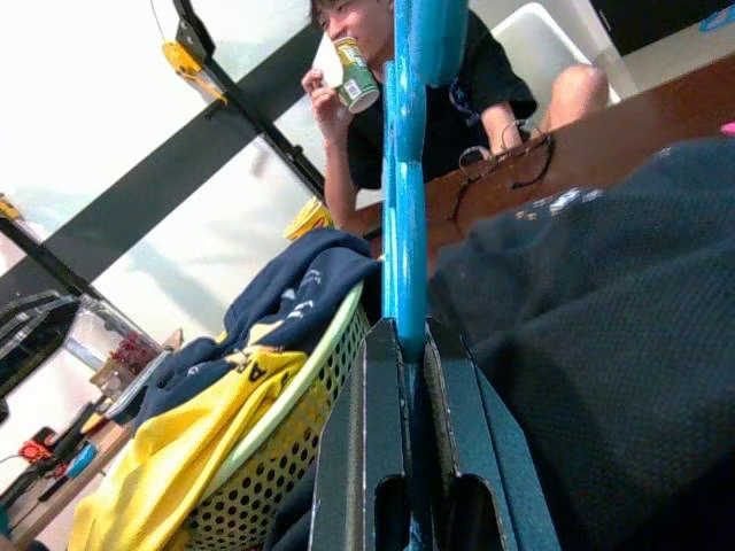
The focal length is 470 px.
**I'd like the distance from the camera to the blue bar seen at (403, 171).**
0.100 m.

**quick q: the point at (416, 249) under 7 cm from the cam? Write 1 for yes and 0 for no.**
0

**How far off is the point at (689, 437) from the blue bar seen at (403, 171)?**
0.071 m.

